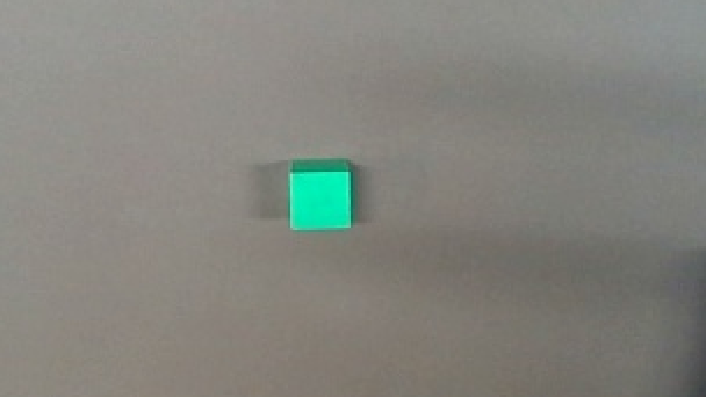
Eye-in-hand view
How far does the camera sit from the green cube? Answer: 20 inches.
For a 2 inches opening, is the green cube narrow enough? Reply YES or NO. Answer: YES.
